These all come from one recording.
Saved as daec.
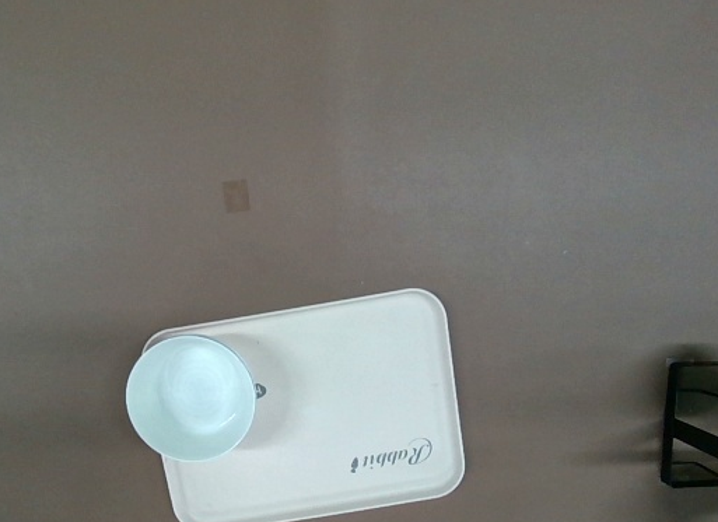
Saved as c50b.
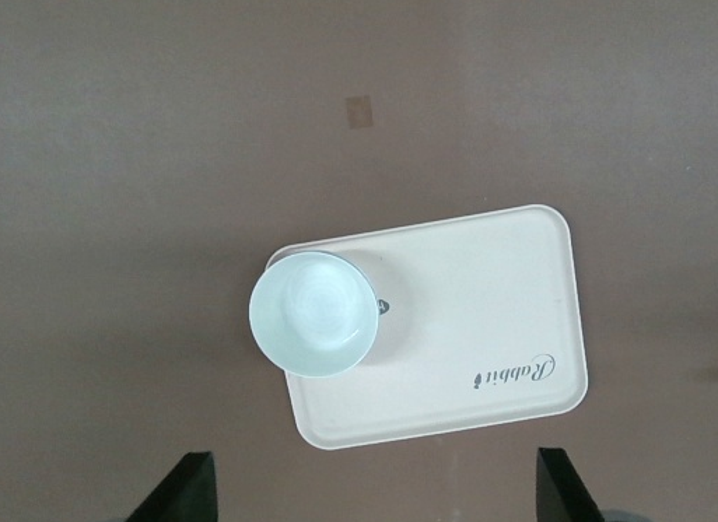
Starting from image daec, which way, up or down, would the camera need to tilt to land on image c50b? down
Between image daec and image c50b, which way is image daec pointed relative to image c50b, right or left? right
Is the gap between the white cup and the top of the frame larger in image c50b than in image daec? no
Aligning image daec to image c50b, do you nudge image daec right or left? right
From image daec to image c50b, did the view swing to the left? yes
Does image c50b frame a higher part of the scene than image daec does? no
